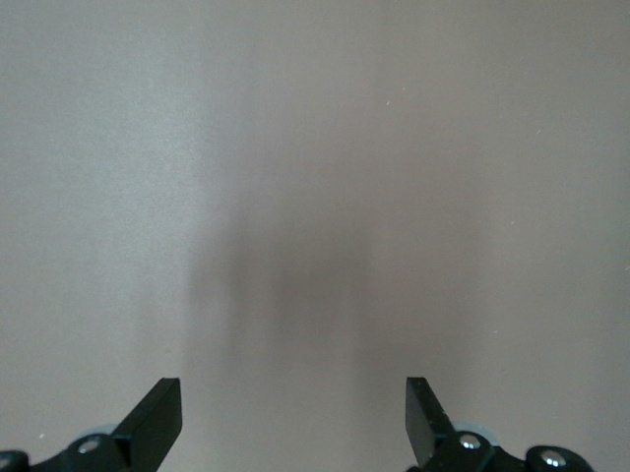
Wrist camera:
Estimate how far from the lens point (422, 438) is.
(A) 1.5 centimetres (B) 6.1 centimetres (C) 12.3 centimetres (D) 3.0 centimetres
(C) 12.3 centimetres
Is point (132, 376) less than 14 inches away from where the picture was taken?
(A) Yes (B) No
(A) Yes
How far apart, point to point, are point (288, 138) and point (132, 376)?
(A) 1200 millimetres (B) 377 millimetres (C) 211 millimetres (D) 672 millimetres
(C) 211 millimetres
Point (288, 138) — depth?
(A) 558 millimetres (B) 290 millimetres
(B) 290 millimetres
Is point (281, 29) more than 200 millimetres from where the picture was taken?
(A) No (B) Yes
(B) Yes
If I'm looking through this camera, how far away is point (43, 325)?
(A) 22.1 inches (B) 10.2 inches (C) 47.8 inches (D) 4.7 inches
(B) 10.2 inches
